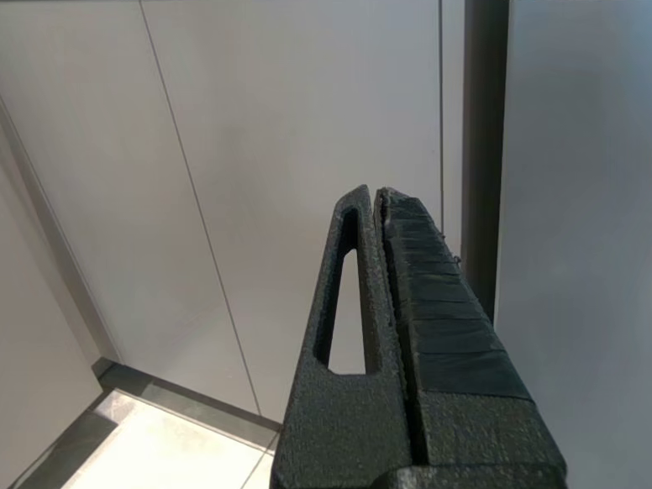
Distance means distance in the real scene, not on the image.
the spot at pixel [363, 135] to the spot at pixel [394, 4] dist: 5 inches
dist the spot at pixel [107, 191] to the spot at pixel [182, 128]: 8 inches
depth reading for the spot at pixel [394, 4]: 17 inches
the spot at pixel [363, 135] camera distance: 20 inches
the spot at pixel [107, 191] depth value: 28 inches
